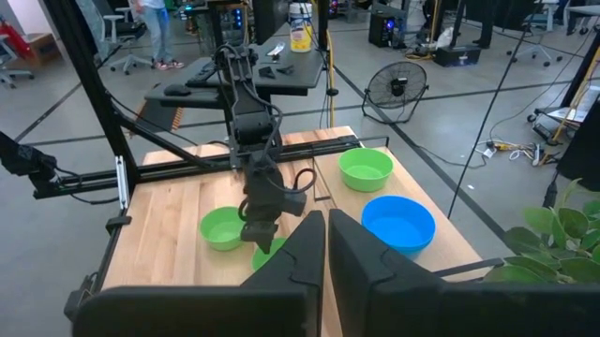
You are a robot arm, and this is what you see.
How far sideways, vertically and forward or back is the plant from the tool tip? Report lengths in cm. Right 21.3 centimeters, down 10.7 centimeters and forward 12.1 centimeters
